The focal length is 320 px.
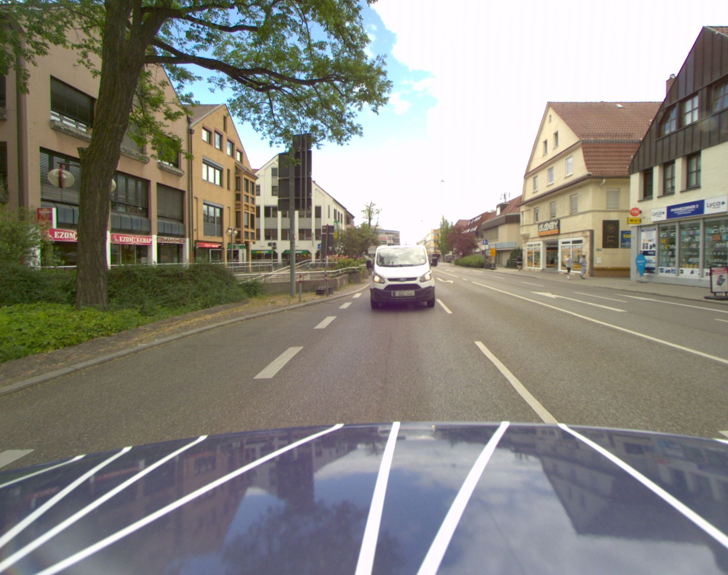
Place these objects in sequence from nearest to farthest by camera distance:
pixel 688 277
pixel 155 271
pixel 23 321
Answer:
pixel 23 321
pixel 155 271
pixel 688 277

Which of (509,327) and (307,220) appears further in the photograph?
(307,220)

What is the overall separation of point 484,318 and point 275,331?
5.27m

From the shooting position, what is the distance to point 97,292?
7602 mm

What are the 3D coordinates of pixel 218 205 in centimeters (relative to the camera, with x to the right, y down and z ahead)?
(-1210, -700, 2830)

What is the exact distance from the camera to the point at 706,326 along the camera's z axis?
6.64 metres

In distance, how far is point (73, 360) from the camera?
5649 millimetres

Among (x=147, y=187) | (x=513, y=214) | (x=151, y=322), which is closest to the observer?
(x=151, y=322)

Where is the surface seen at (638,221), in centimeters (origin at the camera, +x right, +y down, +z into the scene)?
(1542, -364, 1622)

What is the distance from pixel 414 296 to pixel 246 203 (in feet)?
88.9

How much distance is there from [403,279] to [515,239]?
1725 inches

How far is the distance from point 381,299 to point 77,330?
6.21 m

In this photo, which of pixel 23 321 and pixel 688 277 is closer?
pixel 23 321

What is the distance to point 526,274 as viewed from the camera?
2685 cm

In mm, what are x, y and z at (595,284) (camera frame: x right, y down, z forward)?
(13583, -168, 17492)

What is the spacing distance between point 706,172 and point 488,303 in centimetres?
1237

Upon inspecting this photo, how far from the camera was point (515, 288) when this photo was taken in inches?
613

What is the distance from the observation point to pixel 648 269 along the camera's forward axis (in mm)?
16225

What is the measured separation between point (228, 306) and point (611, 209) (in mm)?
24722

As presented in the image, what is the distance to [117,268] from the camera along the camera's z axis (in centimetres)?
1028

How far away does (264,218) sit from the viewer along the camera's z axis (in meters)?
49.1

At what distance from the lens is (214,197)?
27.8 metres

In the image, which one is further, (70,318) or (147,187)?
(147,187)
